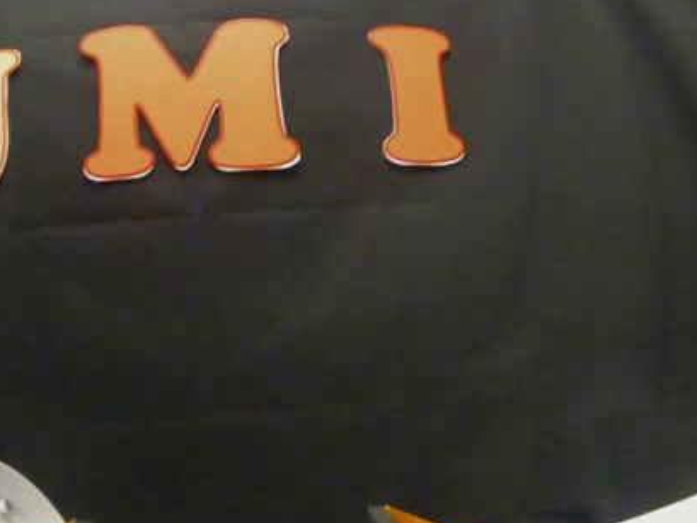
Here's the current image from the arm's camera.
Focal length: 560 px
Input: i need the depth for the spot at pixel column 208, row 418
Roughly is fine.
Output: It's about 101 cm away.
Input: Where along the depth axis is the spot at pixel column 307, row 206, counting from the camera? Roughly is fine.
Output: The depth is 104 cm.
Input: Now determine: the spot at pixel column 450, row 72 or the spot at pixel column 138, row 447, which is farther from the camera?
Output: The spot at pixel column 450, row 72.
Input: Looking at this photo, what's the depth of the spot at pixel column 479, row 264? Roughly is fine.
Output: Roughly 113 cm.
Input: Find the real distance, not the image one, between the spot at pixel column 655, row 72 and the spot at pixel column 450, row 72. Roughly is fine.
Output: It's about 58 cm.
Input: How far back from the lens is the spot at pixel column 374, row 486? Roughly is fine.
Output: It's 107 cm away.
